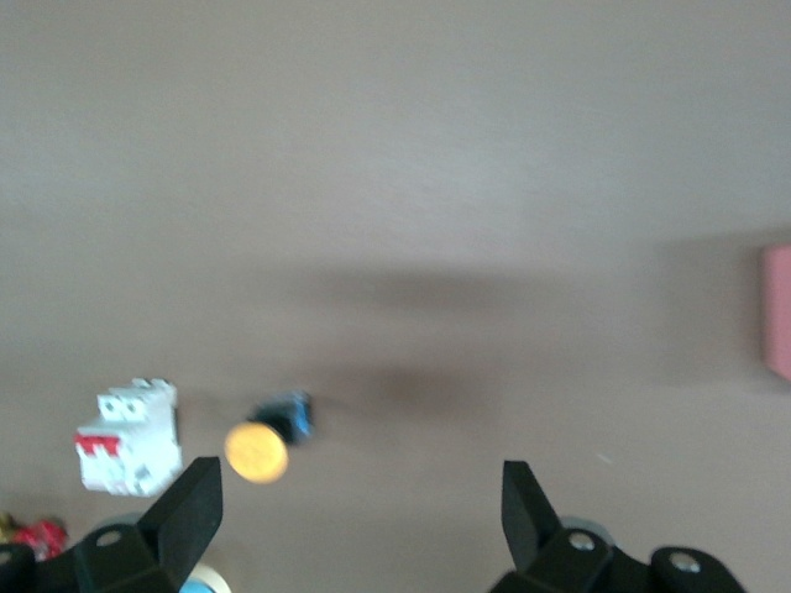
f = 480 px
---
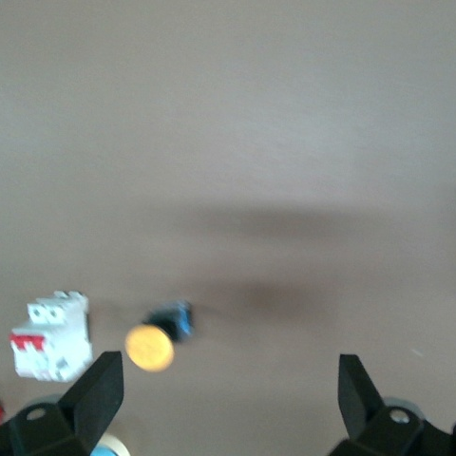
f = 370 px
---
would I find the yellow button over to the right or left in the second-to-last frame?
left
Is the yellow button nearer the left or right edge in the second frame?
left
